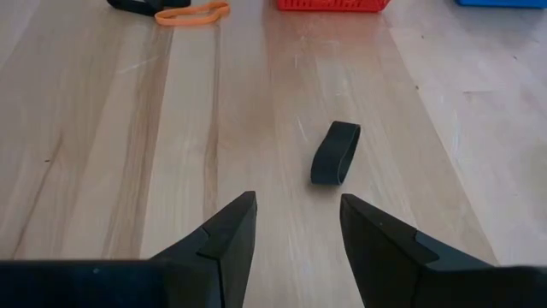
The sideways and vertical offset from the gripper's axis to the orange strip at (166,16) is 12.5cm left and 9.1cm up.
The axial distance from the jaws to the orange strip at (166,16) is 22.4cm.
